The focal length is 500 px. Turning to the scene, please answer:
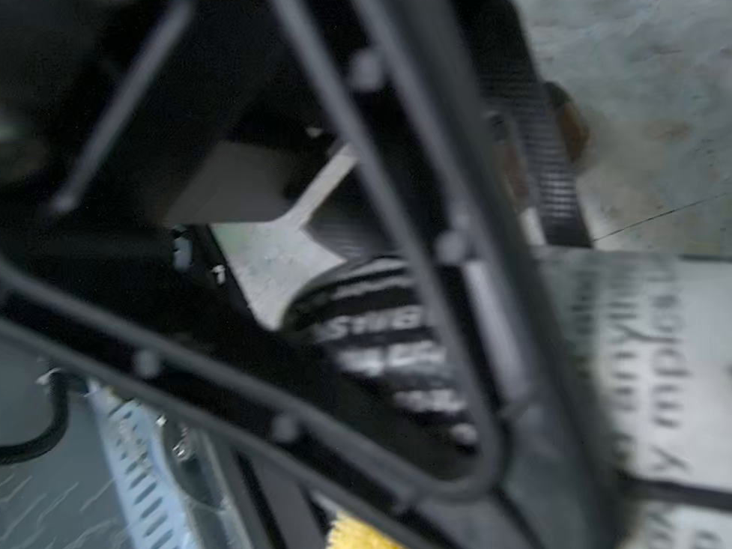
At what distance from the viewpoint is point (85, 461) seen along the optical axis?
0.398 meters

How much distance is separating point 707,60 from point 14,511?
550 millimetres

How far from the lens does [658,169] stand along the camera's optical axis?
0.895 ft

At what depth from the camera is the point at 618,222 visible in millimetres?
274

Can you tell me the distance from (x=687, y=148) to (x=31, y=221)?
0.312 meters

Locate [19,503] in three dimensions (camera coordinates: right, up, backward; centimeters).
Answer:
(-23.3, -15.2, -41.8)

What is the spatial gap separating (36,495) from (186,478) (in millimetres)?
132

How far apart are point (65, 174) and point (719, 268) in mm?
73

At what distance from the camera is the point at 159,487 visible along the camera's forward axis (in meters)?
0.359

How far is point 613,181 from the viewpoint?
0.284 m

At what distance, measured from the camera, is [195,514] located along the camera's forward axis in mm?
338

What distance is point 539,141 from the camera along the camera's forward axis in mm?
99

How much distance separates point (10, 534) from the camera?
1.354ft

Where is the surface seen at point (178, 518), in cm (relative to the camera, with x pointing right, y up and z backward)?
(-11.0, -14.2, -34.4)

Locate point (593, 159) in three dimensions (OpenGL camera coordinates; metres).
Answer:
(0.143, 0.068, -0.296)

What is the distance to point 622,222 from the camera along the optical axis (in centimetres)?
27.2
